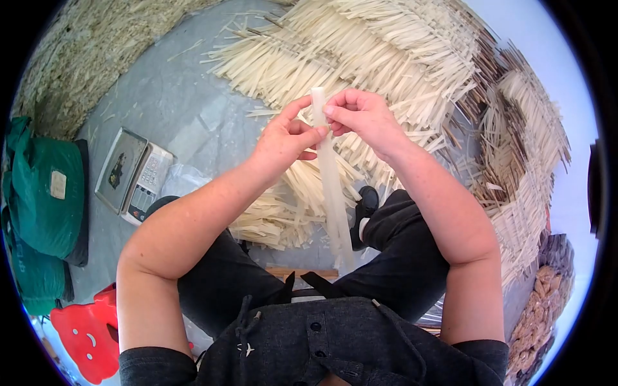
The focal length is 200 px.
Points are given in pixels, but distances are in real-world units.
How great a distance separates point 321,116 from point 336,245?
21.0 centimetres

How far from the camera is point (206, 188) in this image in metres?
0.221

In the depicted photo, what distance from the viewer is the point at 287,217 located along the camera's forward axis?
0.675m

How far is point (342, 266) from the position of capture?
0.712 meters

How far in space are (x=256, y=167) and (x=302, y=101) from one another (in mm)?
120

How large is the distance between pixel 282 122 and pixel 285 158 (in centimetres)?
5.4

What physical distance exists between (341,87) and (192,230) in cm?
80.9

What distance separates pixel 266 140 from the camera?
0.241m

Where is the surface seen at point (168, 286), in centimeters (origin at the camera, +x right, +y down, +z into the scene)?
(-17.5, 12.6, 18.9)

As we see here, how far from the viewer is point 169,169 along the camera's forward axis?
0.586 m

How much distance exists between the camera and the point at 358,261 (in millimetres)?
724

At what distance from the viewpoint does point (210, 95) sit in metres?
0.755

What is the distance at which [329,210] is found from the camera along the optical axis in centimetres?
30.3

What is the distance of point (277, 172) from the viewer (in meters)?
0.242

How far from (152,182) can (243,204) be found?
25.38 inches

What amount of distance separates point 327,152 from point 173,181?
0.580 metres

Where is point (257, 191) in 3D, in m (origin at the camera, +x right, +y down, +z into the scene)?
(-0.057, 0.003, 0.246)

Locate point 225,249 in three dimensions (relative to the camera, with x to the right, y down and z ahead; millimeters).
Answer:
(-139, 107, 326)
